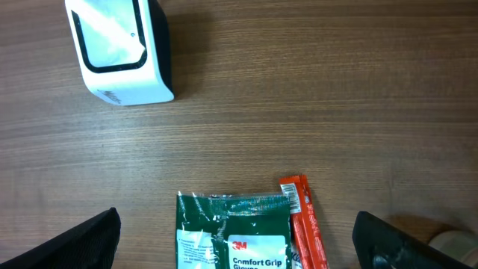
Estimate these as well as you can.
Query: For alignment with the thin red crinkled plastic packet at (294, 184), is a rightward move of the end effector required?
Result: Yes
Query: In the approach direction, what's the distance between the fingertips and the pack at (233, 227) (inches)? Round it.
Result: The gripper's remaining advance to be level with the pack at (233, 227) is 5 in.
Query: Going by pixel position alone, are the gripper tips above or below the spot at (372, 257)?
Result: In the picture, the gripper tips are above the spot at (372, 257).
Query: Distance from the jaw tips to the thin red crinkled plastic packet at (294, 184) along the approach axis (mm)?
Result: In the pointing direction, the distance still to close between the jaws and the thin red crinkled plastic packet at (294, 184) is 151 mm.
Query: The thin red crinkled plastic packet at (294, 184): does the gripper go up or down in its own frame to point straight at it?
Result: For pointing at the thin red crinkled plastic packet at (294, 184), the required vertical shift in the gripper's frame is down.
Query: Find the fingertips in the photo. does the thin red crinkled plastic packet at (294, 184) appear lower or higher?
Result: The thin red crinkled plastic packet at (294, 184) is higher in the photo.
